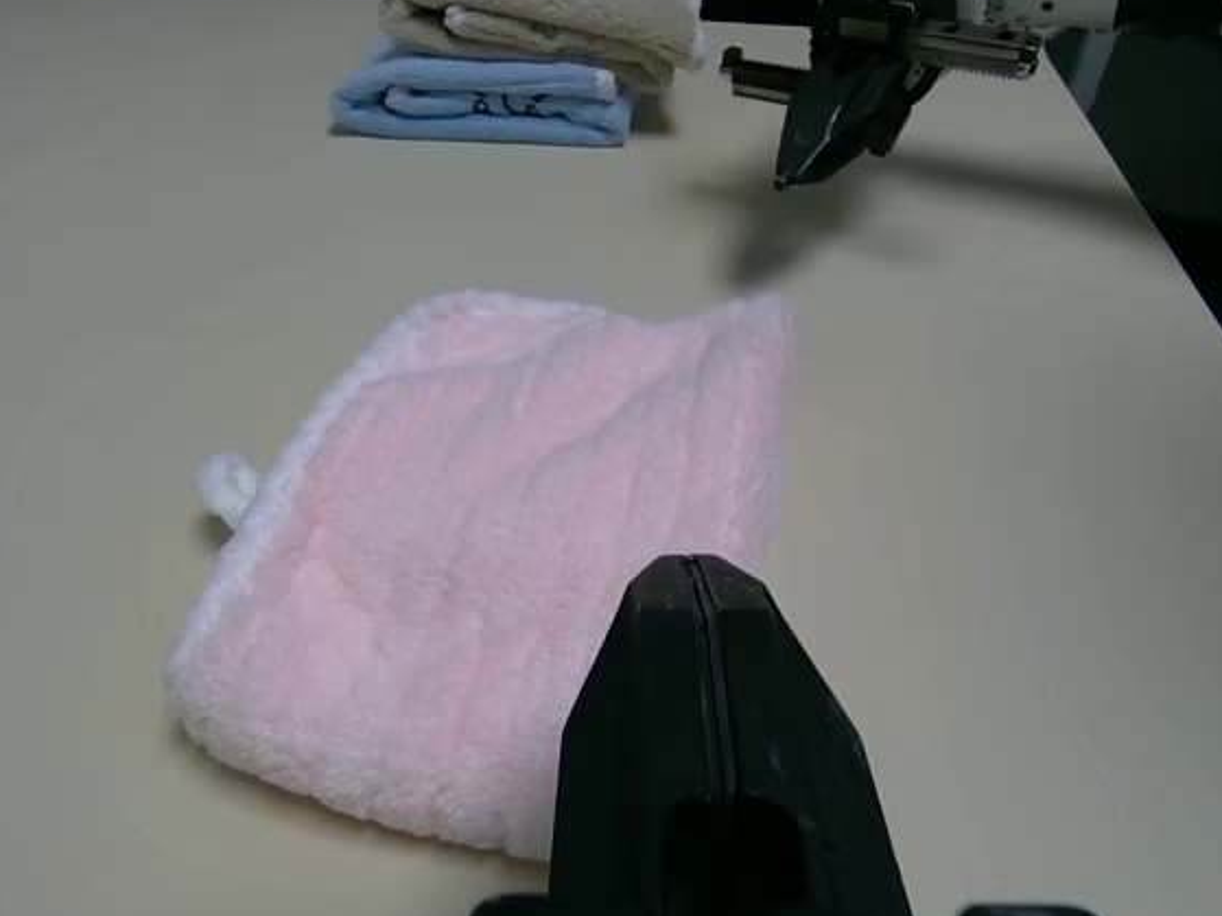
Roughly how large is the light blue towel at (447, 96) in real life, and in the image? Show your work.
Physical size: about 16.2 cm
Edge pixels: (341, 83), (627, 118)
Apparent size = sqrt((627 - 341)^2 + (118 - 83)^2) = 288 px
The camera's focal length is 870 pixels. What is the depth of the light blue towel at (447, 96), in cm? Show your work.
Distance = focal length * physical size / apparent size = 870 * 16.2 / 288 = 48.9 cm
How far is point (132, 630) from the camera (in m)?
0.219
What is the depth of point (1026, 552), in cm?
24.6
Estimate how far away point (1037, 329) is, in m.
0.340
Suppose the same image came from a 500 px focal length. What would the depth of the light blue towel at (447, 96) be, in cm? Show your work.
Distance = focal length * physical size / apparent size = 500 * 16.2 / 288 = 28.1 cm
